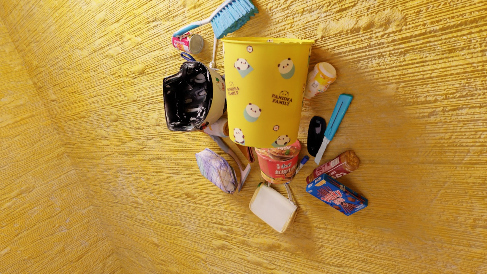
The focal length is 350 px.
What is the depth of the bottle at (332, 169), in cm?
100.2
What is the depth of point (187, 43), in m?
1.135
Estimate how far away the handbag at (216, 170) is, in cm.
131.5
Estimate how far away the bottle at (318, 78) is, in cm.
90.8
